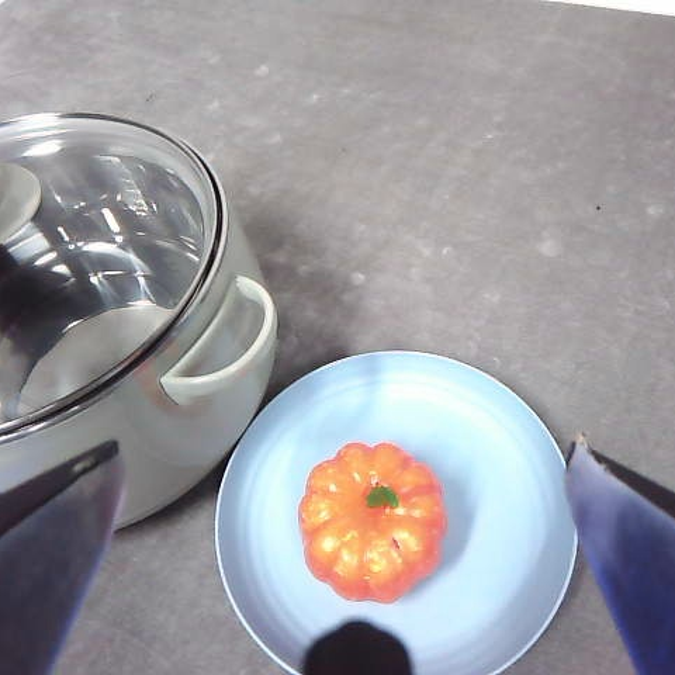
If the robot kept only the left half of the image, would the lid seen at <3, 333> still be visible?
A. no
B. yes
B
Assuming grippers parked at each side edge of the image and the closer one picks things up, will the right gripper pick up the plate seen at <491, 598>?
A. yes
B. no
A
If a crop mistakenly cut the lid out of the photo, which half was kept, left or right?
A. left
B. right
B
